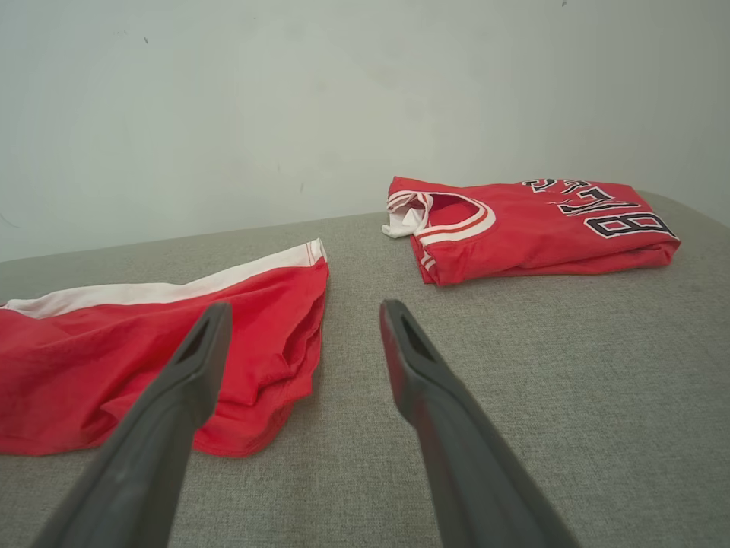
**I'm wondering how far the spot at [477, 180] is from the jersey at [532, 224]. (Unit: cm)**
Roughly 29.7 centimeters

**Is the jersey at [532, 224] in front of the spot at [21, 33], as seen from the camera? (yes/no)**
Yes

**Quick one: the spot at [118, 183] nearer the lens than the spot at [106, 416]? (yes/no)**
No

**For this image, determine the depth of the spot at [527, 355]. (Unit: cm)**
Roughly 23.5 centimeters

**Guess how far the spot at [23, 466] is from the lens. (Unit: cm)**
Roughly 18.9 centimeters

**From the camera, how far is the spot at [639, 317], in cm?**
Roughly 25.7 centimeters

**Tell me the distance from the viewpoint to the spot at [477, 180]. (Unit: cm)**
Roughly 58.2 centimeters

